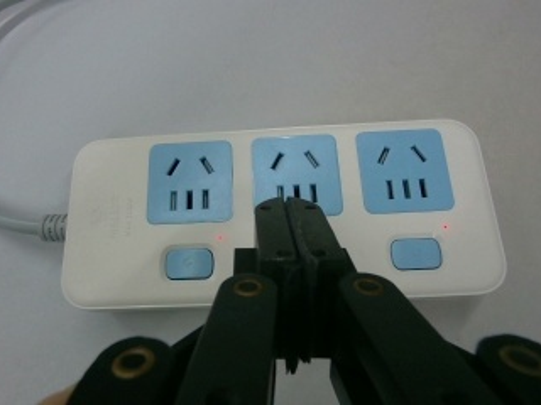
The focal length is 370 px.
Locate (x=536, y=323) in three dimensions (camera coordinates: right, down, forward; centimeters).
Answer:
(11.4, 5.2, 16.0)

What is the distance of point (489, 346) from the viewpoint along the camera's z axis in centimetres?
5.8

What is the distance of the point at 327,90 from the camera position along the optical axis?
194 millimetres

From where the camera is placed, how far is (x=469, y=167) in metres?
0.15

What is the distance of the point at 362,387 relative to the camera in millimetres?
63

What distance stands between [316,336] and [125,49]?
0.19 metres

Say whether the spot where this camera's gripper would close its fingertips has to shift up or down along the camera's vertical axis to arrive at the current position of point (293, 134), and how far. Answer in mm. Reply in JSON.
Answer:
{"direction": "up", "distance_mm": 36}

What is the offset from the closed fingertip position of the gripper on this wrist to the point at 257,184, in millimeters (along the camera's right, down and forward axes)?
(-10, -15, 34)

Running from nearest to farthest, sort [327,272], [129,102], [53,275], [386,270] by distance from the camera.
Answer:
1. [327,272]
2. [386,270]
3. [53,275]
4. [129,102]

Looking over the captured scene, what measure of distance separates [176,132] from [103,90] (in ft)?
0.16

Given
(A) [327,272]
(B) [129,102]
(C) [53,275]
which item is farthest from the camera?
(B) [129,102]

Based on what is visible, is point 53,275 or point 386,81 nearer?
point 53,275

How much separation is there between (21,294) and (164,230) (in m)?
0.08

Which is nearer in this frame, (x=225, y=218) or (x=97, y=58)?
(x=225, y=218)

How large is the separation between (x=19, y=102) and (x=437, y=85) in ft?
0.74

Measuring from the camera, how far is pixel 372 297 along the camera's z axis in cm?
6.8

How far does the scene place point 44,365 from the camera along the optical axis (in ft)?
0.51

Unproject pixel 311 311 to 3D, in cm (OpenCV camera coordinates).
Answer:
(0.8, 2.2, 7.6)

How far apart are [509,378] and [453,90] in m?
0.17

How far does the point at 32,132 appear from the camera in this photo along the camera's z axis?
0.19 metres

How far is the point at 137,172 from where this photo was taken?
150 millimetres

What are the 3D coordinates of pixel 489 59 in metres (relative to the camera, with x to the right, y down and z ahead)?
(0.116, -0.076, 0.198)

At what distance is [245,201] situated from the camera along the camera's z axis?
146 millimetres

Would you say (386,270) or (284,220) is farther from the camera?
(386,270)

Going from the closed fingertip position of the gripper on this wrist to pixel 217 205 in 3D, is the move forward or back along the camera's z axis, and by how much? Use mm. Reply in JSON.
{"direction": "forward", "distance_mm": 32}

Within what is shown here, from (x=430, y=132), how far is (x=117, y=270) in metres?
0.14

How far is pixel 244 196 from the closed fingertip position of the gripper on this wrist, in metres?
0.04
